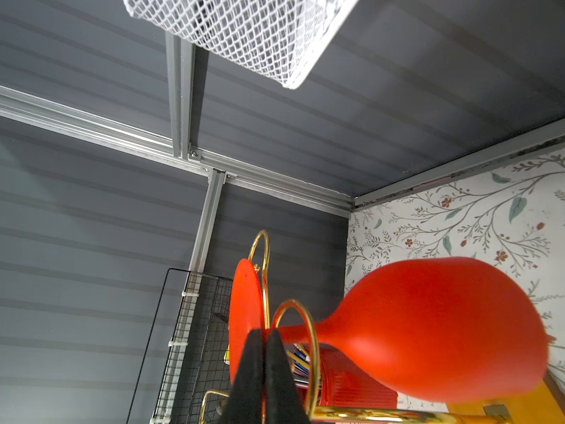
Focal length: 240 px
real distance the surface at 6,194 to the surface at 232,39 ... 58 cm
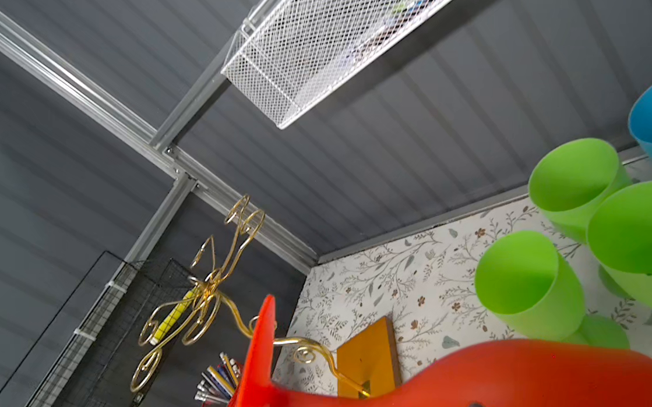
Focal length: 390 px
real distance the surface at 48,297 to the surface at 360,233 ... 61 cm
